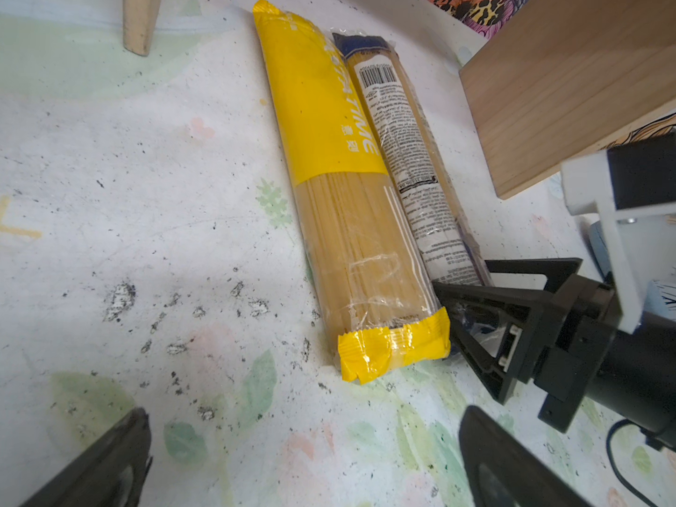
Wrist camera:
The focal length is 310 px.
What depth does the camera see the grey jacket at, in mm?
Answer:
Can't see any grey jacket.
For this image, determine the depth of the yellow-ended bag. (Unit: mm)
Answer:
215 mm.
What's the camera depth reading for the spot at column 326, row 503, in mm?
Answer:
164 mm.
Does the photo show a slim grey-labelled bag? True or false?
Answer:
True.
